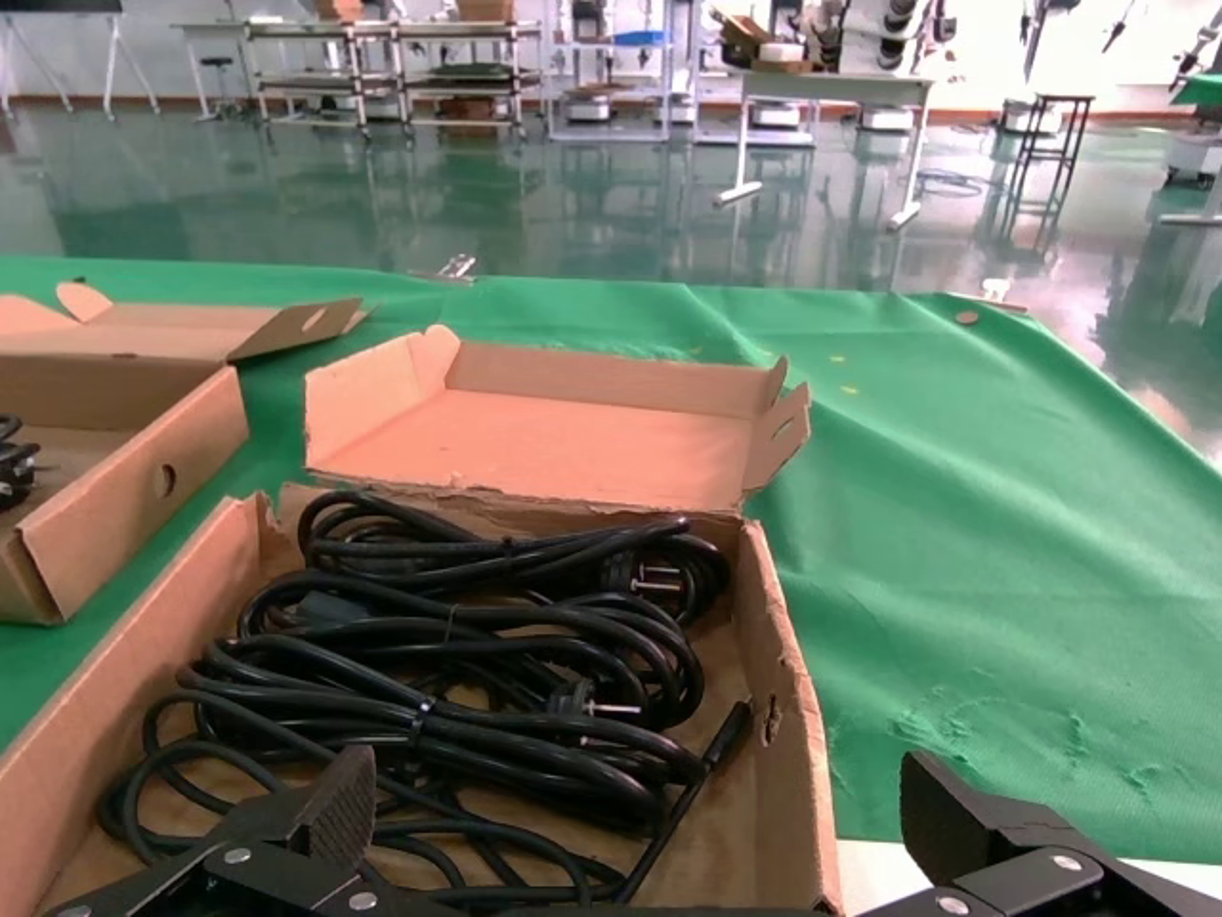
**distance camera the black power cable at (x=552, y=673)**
About 29cm

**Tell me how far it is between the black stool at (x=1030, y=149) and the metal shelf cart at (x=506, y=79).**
About 302cm

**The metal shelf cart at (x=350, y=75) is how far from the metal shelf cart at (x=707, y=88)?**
About 236cm

